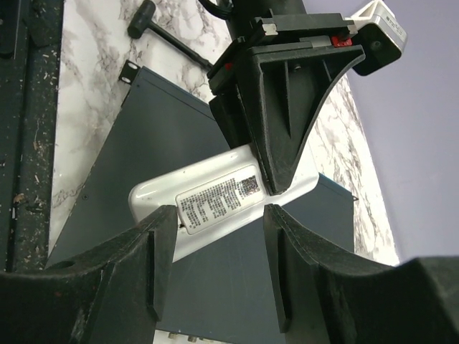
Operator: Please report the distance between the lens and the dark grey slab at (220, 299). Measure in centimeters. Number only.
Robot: 32
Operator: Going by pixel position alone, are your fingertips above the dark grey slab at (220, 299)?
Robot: yes
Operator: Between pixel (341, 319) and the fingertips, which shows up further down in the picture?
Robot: pixel (341, 319)
